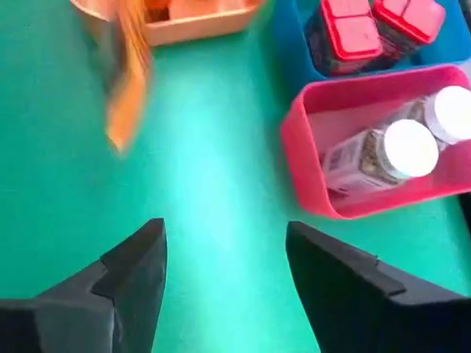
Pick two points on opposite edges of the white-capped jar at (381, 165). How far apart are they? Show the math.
Physical span ≈ 5.5 cm
Edge pixels: (371, 129), (389, 189)
Span in the image = √((389 - 371)² + (189 - 129)²) = 63 px
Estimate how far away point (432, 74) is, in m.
0.330
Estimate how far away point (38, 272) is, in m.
0.298
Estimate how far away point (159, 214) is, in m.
0.325
